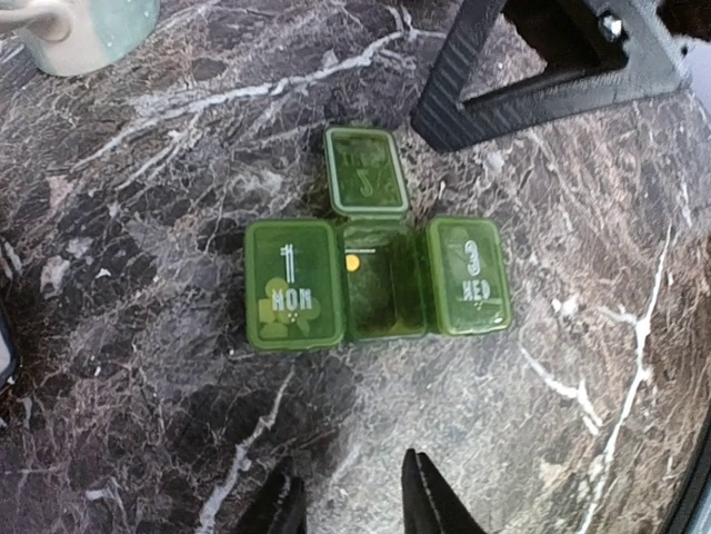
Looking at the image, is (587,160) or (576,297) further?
(587,160)

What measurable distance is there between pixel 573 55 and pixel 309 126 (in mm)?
116

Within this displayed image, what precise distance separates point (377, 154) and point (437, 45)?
0.107m

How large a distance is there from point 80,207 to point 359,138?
0.373 feet

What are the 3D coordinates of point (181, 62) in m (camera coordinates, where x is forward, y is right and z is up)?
(0.150, -0.077, 0.096)

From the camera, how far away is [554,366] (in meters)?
0.153

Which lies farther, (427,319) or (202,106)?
(202,106)

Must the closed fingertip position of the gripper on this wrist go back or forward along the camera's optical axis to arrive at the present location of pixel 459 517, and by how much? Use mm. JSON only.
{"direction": "back", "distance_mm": 31}

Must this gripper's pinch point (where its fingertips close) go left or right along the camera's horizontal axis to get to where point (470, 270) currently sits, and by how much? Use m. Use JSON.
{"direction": "right", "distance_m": 0.039}

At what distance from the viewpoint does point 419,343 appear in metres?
0.141

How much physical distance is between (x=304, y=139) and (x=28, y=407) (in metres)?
0.154

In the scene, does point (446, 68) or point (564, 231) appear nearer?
point (446, 68)

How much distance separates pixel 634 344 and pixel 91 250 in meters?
0.266

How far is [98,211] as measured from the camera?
12.5cm

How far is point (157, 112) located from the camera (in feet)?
0.463

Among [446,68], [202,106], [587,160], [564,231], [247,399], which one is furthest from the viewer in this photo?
[587,160]

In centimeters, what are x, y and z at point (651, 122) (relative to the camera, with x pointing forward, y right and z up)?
(24.0, 26.5, 12.6)

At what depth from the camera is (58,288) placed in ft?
0.375

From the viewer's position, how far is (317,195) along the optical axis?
14.7cm

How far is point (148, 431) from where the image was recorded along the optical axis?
0.363ft

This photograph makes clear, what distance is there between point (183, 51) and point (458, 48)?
0.133m

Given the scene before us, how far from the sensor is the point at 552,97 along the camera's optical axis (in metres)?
0.085

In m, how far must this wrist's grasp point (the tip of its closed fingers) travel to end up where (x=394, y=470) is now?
0.042

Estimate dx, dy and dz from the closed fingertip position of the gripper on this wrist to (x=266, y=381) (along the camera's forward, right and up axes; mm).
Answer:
(33, -30, 16)

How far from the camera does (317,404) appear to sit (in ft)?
0.416

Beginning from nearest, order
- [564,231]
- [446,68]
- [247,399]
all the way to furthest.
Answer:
[446,68]
[247,399]
[564,231]

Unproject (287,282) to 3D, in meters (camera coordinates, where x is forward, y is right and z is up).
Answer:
(0.111, -0.017, -0.004)
